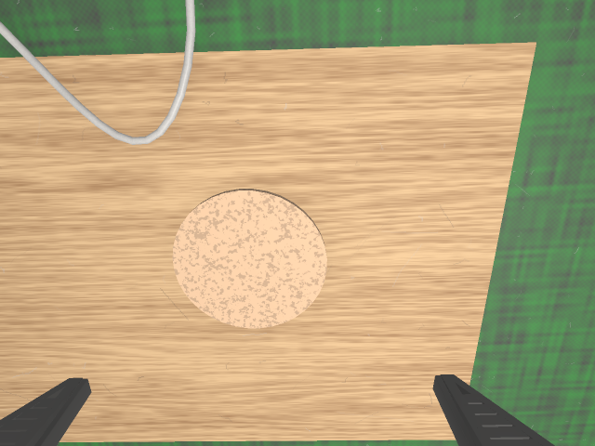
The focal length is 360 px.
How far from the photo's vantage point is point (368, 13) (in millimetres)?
179

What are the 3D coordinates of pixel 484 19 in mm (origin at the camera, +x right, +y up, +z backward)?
(95, 103, -180)

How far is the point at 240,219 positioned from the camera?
21.3 cm

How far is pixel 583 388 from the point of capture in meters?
0.266

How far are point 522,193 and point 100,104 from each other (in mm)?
247

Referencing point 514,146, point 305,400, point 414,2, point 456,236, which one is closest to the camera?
point 414,2

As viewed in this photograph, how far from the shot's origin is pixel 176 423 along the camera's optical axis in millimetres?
281

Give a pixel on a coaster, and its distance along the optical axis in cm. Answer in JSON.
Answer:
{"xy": [250, 258], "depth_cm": 22.3}

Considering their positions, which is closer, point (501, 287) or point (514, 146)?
point (514, 146)

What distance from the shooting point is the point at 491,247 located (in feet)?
0.729

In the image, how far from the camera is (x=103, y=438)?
0.943 ft

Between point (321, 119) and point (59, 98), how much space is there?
0.143m

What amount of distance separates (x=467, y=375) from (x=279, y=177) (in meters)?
0.200

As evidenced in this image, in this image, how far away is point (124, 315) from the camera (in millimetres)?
244

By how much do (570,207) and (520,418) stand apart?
0.174 metres

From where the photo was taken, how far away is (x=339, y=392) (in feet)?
0.876

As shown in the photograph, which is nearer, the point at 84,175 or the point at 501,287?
the point at 84,175

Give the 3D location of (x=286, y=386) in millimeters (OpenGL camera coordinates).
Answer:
(-8, -122, -265)
